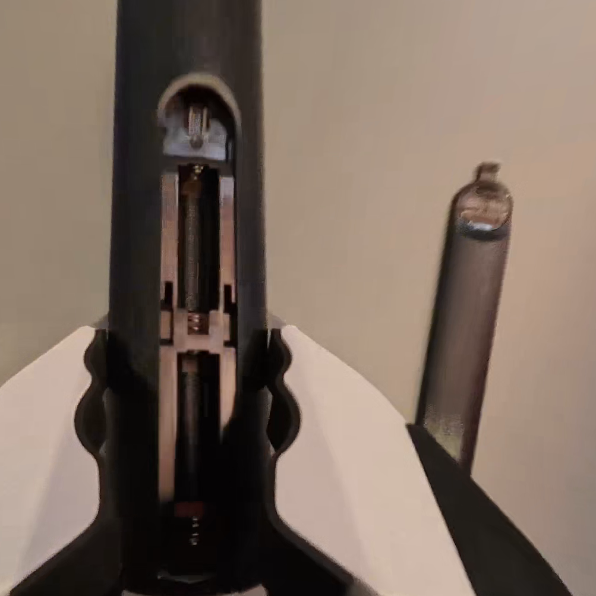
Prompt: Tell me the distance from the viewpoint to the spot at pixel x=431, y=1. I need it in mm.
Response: 199 mm.

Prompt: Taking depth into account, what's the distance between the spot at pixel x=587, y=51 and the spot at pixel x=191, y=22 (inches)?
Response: 5.6 in.

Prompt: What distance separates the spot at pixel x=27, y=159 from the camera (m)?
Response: 0.170 m.

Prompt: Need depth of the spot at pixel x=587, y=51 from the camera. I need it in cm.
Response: 20.3 cm.

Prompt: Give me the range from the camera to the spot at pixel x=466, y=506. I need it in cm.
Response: 8.0 cm.

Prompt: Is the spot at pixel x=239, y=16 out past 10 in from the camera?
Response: No.

